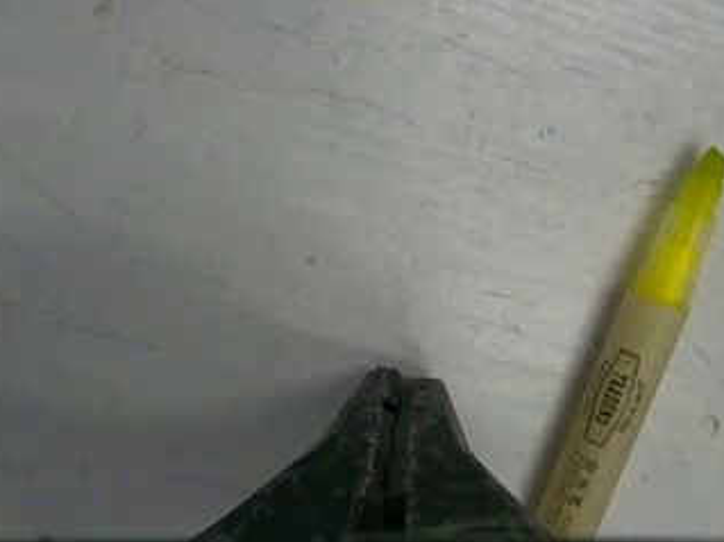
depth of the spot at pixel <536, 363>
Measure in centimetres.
I'd say 15.1cm.
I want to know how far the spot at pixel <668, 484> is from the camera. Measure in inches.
It's roughly 6.4in from the lens.
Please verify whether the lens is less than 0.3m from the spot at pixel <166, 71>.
yes
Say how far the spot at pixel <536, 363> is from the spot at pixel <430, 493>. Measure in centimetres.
Close to 6.4cm.
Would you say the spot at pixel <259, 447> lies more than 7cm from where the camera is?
yes
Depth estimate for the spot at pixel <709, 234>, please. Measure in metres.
Around 0.143m.
